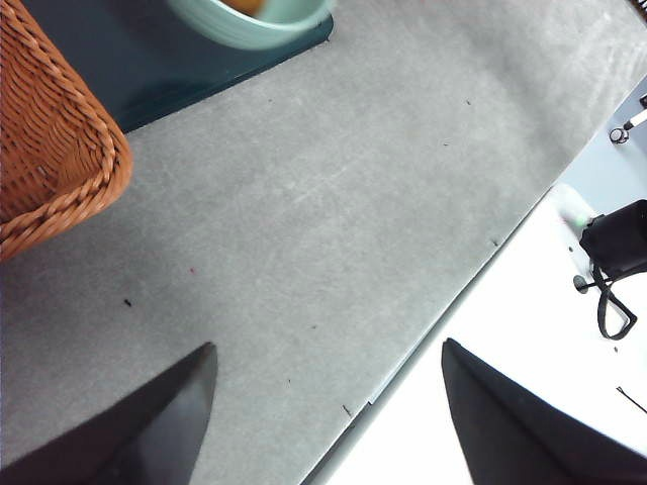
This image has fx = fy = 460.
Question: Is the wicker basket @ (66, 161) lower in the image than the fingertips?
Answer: No.

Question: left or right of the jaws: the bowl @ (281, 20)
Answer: Left, I think.

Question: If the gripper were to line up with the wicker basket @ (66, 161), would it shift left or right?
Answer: Looks like left.

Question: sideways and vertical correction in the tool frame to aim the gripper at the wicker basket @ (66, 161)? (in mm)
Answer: Shift 152 mm left and 23 mm up.

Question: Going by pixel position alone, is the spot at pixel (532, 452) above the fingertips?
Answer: No.

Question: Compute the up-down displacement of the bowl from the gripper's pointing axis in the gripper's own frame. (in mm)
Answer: Jog 105 mm up.

